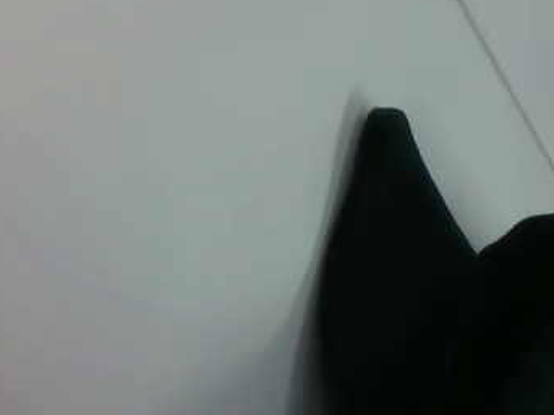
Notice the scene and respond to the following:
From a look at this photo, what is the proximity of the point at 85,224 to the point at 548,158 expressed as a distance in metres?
0.275

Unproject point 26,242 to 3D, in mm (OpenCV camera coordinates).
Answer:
(-44, 6, 173)

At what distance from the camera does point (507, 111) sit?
39.1 centimetres

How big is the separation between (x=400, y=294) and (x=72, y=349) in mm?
112

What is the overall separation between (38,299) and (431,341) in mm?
126

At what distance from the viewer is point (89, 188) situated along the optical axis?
19.0cm

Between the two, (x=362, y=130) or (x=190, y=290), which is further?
(x=362, y=130)

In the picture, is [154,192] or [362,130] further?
[362,130]

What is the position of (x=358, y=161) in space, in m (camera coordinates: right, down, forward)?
(0.023, -0.013, 0.279)

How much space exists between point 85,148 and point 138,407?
0.051 metres

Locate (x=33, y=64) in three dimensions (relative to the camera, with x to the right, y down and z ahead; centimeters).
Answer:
(-4.5, -2.7, 18.6)

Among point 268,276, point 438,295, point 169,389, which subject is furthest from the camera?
point 438,295

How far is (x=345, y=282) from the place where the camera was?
0.818ft

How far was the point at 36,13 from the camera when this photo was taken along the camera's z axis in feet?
0.626

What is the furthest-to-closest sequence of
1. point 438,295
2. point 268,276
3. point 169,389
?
point 438,295
point 268,276
point 169,389

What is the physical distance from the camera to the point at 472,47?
0.376 m

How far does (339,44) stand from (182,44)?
75 mm

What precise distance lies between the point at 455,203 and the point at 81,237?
17.2 centimetres

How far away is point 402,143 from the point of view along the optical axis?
29.1cm

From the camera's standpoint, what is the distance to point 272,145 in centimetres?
24.6

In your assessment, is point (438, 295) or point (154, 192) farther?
point (438, 295)

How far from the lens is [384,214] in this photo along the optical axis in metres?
0.271

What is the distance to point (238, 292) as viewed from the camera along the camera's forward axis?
219 millimetres
